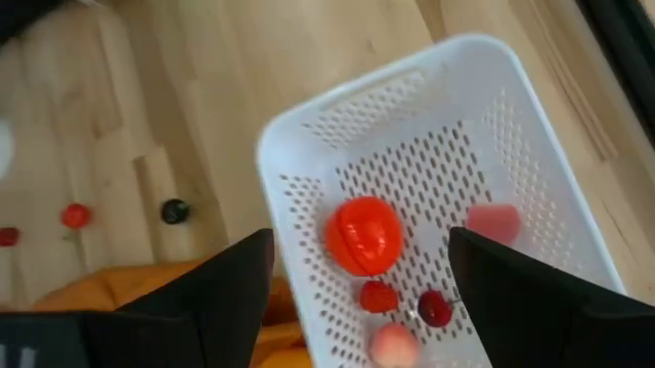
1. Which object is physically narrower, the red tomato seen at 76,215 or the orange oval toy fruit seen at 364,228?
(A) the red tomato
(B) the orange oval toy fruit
(A)
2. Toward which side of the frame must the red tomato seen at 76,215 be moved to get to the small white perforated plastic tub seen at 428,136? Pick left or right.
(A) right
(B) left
(A)
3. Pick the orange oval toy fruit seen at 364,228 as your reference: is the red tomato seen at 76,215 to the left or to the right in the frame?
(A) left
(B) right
(A)
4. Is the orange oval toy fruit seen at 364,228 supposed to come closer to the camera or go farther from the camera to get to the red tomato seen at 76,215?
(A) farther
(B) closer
(A)
